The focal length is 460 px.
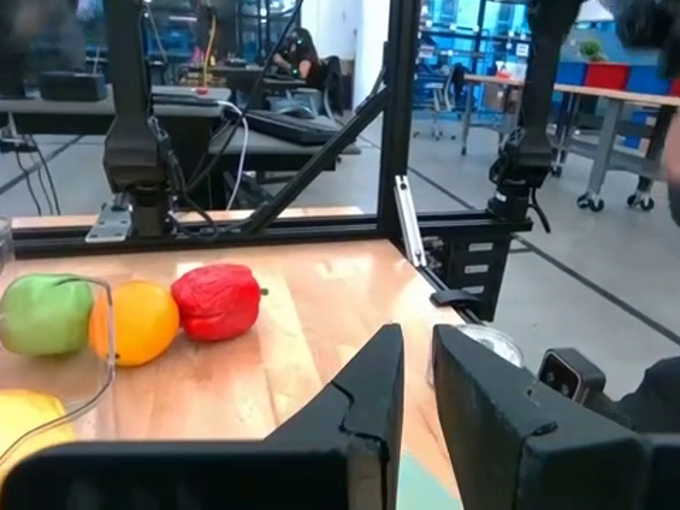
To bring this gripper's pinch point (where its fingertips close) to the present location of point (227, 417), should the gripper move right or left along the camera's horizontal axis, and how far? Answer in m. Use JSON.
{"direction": "left", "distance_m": 0.109}

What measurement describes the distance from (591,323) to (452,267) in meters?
1.81

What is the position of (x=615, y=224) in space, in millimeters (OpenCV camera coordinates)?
(2313, -257, 3677)

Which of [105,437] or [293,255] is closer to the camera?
[105,437]

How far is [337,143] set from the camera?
70.2 centimetres

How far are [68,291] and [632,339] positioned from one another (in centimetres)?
239.7

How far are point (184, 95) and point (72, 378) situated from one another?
0.96 metres

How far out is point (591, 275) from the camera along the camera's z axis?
2.74 m

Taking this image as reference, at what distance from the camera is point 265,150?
3.705 ft

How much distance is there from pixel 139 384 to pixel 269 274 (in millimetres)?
245

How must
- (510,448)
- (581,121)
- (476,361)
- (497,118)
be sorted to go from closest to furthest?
(510,448), (476,361), (581,121), (497,118)

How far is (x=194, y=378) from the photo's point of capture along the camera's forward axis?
0.42m

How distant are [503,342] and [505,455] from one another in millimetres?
394

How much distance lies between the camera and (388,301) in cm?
57.2

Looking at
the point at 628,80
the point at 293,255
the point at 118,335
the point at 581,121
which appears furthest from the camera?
the point at 581,121

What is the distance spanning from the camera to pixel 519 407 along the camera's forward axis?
6.4cm

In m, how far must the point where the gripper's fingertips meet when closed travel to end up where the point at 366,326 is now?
0.41

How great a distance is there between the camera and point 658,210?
4137mm

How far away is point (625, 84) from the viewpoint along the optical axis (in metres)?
3.57

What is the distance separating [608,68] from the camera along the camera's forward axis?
357.9 cm

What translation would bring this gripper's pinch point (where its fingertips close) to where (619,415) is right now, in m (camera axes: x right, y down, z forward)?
(0.198, 0.104, 0.228)

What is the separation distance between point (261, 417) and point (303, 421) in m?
0.34

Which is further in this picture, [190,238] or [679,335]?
[679,335]

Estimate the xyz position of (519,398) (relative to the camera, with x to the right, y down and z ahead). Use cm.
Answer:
(2.7, 2.1, 6.6)

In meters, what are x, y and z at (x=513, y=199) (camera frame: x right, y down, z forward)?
(0.315, -0.101, 0.811)

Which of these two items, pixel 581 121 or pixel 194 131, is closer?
pixel 194 131

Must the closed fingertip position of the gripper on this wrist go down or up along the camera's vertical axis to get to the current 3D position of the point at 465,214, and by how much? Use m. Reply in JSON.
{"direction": "up", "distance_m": 0.095}
